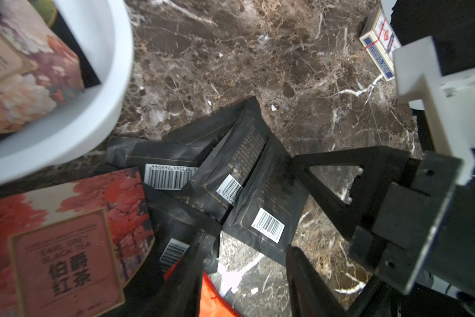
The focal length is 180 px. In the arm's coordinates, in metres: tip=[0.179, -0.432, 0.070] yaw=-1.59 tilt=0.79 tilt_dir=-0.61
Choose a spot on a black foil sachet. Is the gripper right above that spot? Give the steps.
Black foil sachet: at (263, 192)
Where the gripper would land: (218, 233)
Gap right in the picture: about 0.042 m
Gap up in the picture: about 0.028 m
Picture right, in the arm's axes = (cos(yaw), sin(yaw)) = (cos(-1.59), sin(-1.59)) = (-0.019, -1.000)
Picture up, in the arm's axes = (-sin(yaw), cos(yaw)) = (1.000, -0.019)
Move = gap right * picture right + gap up * picture up = 0.042 * (-0.019, -1.000) + 0.028 * (1.000, -0.019) = (0.027, -0.043) m
New position = tip + move = (0.179, -0.432) + (0.027, -0.043) = (0.206, -0.475) m
Length of the move = sqrt(0.027^2 + (-0.043)^2) = 0.051 m
Lined up (within 0.02 m)? 0.051 >= 0.02, so no
